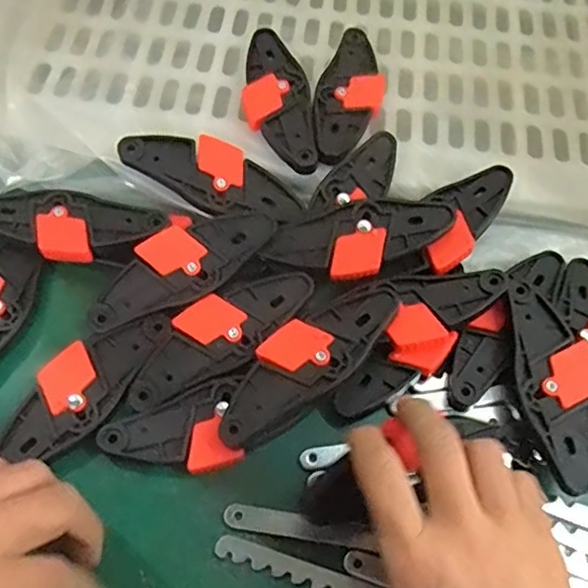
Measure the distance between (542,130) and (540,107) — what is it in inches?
0.84

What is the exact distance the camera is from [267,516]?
0.34 m

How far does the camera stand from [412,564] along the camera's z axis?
24.6 cm

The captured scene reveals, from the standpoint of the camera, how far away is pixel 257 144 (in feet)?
1.38

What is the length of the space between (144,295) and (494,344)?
216 mm

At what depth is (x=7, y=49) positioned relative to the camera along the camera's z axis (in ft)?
1.42

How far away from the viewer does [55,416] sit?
345mm

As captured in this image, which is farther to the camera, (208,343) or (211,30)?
(211,30)

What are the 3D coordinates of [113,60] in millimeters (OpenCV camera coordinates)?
(-133, -172, 450)

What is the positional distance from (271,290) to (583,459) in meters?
0.20

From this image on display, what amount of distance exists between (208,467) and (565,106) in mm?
360

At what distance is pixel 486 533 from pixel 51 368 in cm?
25.1

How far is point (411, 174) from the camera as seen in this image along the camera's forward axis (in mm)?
413

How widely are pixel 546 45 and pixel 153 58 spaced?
0.30m

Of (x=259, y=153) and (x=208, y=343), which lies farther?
(x=259, y=153)

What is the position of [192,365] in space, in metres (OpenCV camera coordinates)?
(-0.060, 0.042, 0.361)

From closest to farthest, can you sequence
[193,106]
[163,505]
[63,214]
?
[163,505] < [63,214] < [193,106]

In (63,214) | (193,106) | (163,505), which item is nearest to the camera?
(163,505)

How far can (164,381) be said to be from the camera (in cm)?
35.7

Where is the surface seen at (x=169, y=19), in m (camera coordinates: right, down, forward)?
(-0.097, -0.213, 0.474)

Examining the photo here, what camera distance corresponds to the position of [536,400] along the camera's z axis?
0.35 metres

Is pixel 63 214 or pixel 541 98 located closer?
pixel 63 214

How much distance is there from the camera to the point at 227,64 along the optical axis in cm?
45.6
